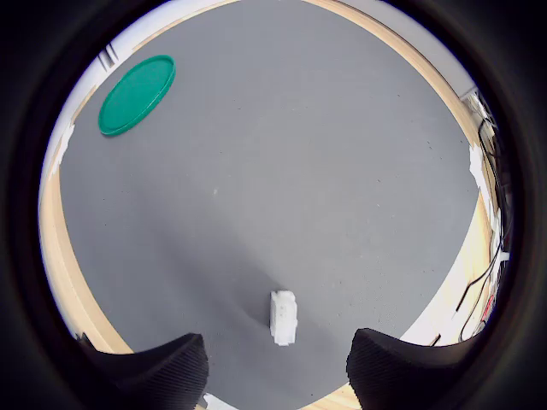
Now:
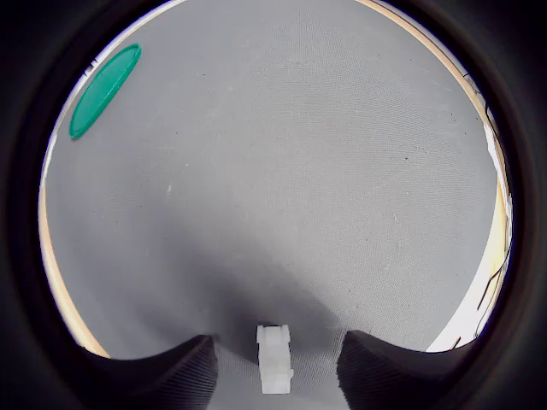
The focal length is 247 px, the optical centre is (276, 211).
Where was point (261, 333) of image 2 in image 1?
[275, 295]
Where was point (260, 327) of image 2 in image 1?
[274, 293]
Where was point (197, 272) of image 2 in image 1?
[232, 245]
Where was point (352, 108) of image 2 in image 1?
[353, 138]
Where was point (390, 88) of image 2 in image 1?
[385, 122]
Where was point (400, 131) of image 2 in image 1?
[388, 157]
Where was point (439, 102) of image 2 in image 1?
[428, 132]
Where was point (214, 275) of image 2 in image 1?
[245, 249]
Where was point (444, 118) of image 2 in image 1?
[429, 146]
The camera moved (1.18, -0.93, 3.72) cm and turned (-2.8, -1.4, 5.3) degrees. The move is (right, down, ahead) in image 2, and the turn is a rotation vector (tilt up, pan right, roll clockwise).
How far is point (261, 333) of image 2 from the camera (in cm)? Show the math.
In image 1: (275, 295)
Lens distortion: too large to triangulate
Depth ≈ 7.6 cm
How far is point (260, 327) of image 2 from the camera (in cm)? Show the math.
In image 1: (274, 293)
Lens distortion: too large to triangulate
Depth ≈ 8.1 cm
